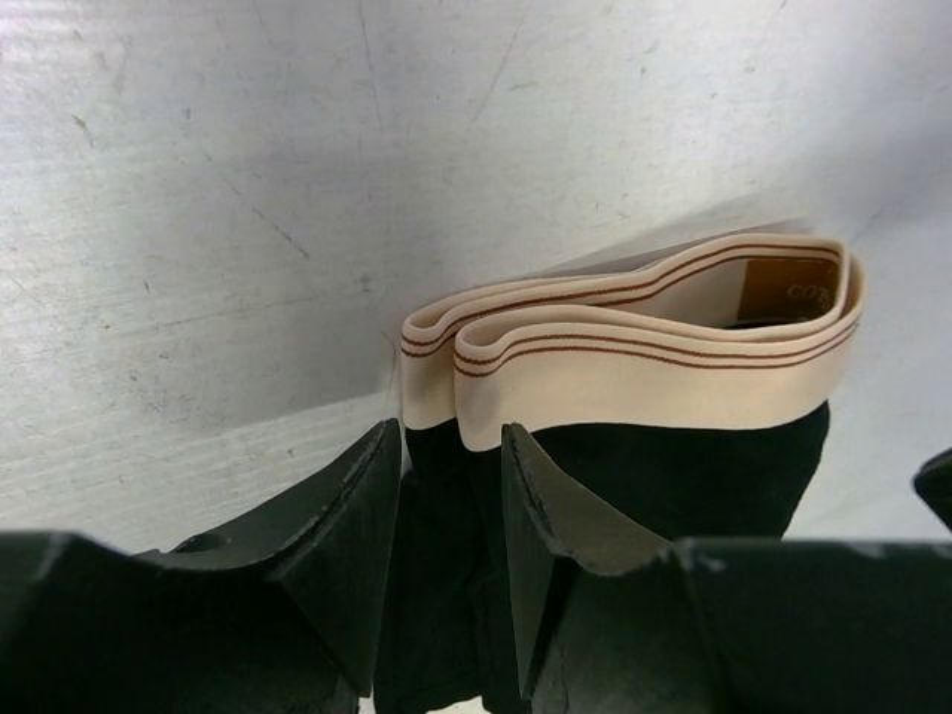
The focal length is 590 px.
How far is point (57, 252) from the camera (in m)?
0.116
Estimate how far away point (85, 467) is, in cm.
14.2
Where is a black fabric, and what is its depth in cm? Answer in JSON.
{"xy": [686, 482], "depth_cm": 21.8}
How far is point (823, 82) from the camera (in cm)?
17.0
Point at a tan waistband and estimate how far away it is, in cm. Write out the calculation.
Location: (643, 345)
Edge pixels: (402, 359), (857, 322)
Size in the image = √((857 - 402)² + (359 - 322)²) = 457 px
True size ≈ 12.7 cm
Depth = focal length × true size / size in the image = 590 × 12.7 / 457 = 16.4 cm
